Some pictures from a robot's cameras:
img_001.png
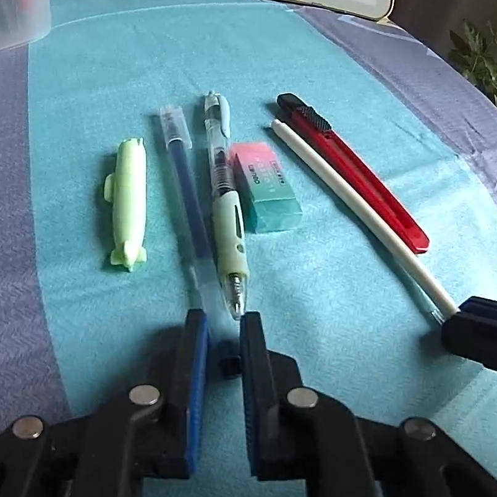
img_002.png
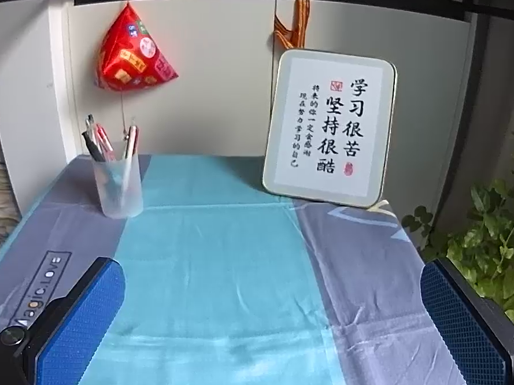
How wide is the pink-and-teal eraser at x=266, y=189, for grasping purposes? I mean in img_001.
Looks like 2.2 cm.

